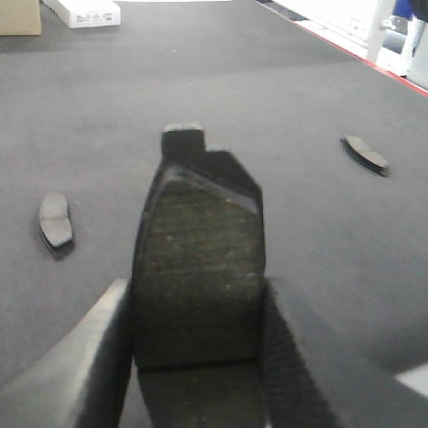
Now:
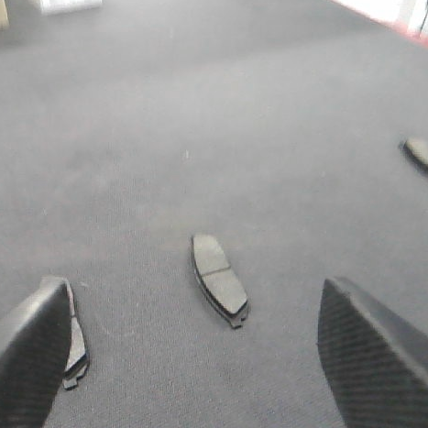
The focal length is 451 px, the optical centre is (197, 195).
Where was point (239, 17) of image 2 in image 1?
[233, 43]
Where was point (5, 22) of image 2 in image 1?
[38, 31]
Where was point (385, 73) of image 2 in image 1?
[345, 92]
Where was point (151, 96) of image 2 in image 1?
[149, 92]
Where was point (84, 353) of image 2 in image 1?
[71, 239]
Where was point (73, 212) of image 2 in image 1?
[75, 159]
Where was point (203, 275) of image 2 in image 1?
hidden
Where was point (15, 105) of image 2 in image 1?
[39, 89]
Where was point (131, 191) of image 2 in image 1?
[121, 151]
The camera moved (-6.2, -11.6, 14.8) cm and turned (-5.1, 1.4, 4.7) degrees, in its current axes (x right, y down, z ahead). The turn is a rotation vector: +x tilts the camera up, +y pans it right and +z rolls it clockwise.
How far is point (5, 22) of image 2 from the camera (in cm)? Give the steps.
Same point in image 1: (38, 31)
Lens distortion: small
With the camera's turn undone = (38, 31) rotated by (5.1, -1.4, -4.7) degrees = (4, -3)
Disparity in y = -3 − 22 = -25 px
Pixels from centre = -3 − 195 = -198 px
Depth = (focal length × move down − pixels from centre × move ahead) ÷ disparity = (451 × (-11.6) − (-198) × 14.8) ÷ (-25) = (-5231.6 − (-2930.4)) ÷ (-25) = -2301.2 ÷ (-25) = 92.0 cm
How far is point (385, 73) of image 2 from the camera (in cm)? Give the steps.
Same point in image 1: (345, 92)
Lens distortion: small
With the camera's turn undone = (345, 92) rotated by (5.1, -1.4, -4.7) degrees = (326, 38)
Disparity in x = 326 − 385 = -59 px
Pixels from centre = 326 − 197 = 129 px
Depth = (focal length × move right − pixels from centre × move ahead) ÷ disparity = (451 × (-6.2) − 129 × 14.8) ÷ (-59) = (-2796.2 − 1909.2) ÷ (-59) = -4705.4 ÷ (-59) = 79.8 cm
